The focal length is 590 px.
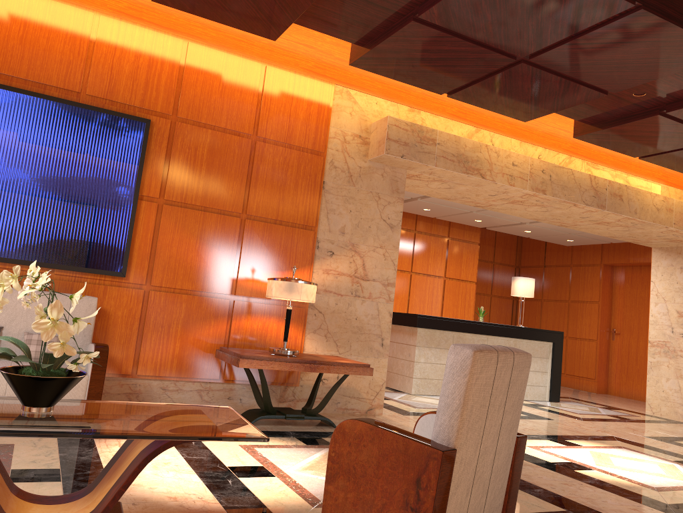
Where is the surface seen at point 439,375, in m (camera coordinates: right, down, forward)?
(1.44, 2.09, 8.70)

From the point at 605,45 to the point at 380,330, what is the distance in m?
3.55

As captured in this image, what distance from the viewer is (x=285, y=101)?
6105 millimetres

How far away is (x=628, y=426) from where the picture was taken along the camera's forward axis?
25.3 ft

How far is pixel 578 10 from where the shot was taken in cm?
410

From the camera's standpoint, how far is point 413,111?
271 inches

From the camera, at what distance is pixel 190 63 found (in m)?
5.68

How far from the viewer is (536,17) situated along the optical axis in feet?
13.9

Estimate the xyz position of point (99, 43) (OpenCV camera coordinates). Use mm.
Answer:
(-2181, -1698, 5316)

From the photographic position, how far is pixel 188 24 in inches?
225

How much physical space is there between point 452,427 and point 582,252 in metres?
11.8

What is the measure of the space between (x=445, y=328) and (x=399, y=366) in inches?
35.5

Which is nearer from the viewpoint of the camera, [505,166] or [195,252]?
[195,252]

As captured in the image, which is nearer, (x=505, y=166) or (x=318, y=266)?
(x=318, y=266)

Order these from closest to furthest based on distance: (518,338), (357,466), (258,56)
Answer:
(357,466) < (258,56) < (518,338)

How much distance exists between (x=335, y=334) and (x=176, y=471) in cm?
291

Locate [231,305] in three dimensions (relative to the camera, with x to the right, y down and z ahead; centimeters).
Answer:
(-106, 70, 572)

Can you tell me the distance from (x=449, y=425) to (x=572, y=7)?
123 inches

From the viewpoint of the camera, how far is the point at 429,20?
4464 mm

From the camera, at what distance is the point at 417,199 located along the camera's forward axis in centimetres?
939

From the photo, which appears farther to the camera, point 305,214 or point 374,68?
point 305,214

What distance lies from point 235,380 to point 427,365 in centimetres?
375

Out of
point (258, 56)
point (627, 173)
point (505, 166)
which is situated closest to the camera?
point (258, 56)
